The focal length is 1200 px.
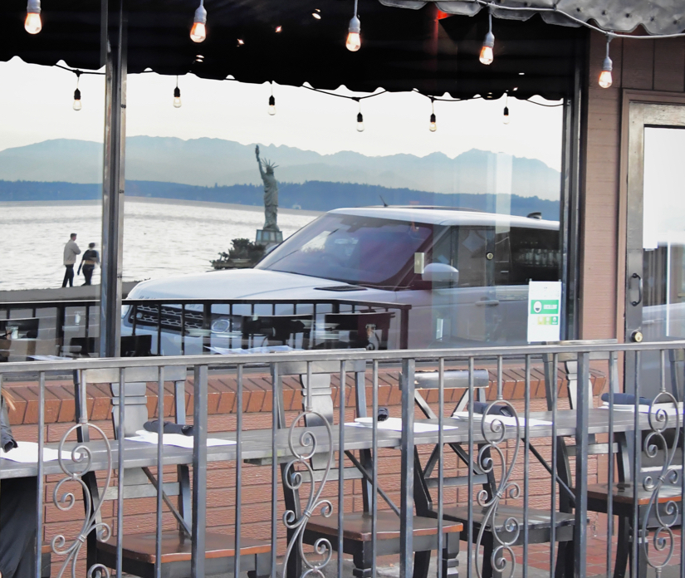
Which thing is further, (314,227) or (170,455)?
(314,227)

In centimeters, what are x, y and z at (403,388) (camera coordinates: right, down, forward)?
(23, 37, 456)

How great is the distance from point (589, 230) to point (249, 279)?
2.28 meters

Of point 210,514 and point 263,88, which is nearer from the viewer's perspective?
point 210,514

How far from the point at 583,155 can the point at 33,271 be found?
4.66 meters

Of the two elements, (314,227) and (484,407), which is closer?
(484,407)

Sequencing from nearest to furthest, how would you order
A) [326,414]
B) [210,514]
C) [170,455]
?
[170,455] → [326,414] → [210,514]

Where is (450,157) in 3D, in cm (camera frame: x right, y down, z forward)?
(75, -91, 831)

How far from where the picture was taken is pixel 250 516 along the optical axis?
6463mm

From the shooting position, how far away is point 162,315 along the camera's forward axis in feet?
25.9

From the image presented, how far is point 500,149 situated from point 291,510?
4.21m

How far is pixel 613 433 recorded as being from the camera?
564 cm

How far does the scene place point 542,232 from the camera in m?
8.10

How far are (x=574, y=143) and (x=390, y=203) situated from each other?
1.30m

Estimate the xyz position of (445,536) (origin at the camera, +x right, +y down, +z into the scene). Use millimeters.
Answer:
(412, 992, 4873)

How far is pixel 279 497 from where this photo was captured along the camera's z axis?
21.3 ft

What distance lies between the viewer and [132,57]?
755cm

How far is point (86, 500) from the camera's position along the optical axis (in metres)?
3.88

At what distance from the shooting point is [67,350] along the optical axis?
7.66 meters

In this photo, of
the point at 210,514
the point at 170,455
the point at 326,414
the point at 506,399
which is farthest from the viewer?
the point at 506,399

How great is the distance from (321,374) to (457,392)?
2354mm

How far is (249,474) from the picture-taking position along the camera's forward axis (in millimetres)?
6330

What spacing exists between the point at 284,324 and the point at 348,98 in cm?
166
